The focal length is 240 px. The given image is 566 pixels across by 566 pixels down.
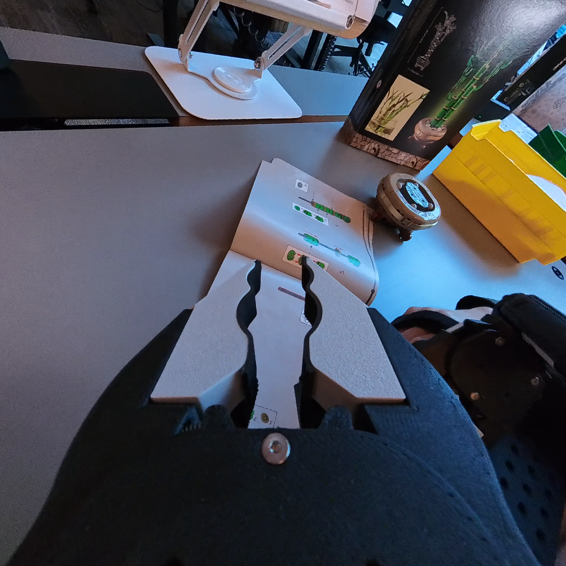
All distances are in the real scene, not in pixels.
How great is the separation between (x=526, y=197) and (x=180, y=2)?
2.822m

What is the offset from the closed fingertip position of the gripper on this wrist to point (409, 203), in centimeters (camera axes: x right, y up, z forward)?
(18.3, 10.1, 19.0)

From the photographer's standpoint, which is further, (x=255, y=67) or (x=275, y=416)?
(x=255, y=67)

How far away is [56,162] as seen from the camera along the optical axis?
0.229 meters

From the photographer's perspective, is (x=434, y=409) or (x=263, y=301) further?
(x=263, y=301)

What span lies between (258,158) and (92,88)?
21.1 centimetres

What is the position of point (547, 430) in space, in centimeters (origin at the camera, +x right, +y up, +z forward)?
(31.3, -17.4, 28.1)

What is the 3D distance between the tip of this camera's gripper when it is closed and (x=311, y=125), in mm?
406

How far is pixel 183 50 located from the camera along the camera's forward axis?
1.130ft

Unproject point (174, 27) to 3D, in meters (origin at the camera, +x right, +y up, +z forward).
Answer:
(-0.651, 1.528, 1.422)

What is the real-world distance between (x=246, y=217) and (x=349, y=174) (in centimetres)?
25.6

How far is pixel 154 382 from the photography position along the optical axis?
0.068 meters

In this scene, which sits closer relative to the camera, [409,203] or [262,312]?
[262,312]

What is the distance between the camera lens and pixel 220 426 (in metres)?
0.057

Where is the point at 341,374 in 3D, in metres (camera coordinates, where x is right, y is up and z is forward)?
(0.017, -0.027, 0.069)

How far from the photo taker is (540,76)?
0.859 meters

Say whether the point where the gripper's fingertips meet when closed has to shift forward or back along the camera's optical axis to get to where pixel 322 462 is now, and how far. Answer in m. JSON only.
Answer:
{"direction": "back", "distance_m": 0.105}

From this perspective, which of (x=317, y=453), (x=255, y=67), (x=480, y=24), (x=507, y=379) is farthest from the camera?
(x=255, y=67)

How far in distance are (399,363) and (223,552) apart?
0.059 metres

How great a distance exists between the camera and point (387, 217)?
14.01 inches

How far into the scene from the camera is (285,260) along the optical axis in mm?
259

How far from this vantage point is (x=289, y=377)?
21.7 centimetres

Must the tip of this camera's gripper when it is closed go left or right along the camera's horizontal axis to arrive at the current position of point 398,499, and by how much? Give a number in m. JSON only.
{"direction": "right", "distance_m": 0.021}

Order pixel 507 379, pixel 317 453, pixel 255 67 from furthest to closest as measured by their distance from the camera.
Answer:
1. pixel 255 67
2. pixel 507 379
3. pixel 317 453

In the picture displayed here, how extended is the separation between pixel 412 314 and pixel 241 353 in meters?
0.225

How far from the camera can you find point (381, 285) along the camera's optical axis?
315mm

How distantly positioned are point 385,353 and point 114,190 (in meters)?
0.282
